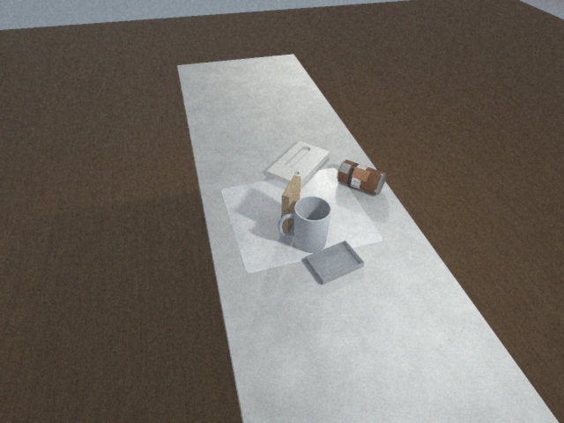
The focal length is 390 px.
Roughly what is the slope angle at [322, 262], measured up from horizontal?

about 0 degrees

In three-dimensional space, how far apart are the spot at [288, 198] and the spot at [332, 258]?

about 0.176 meters

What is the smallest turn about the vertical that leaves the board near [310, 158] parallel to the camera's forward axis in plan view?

about 32 degrees

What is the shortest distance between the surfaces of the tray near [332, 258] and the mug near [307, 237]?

about 0.009 meters

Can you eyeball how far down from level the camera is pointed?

about 44 degrees

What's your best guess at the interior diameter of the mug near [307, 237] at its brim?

about 0.077 meters

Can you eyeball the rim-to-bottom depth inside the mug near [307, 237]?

about 0.107 meters

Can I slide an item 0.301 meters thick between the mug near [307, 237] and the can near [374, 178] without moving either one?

no

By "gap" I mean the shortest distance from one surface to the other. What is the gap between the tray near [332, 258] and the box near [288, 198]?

about 0.091 meters

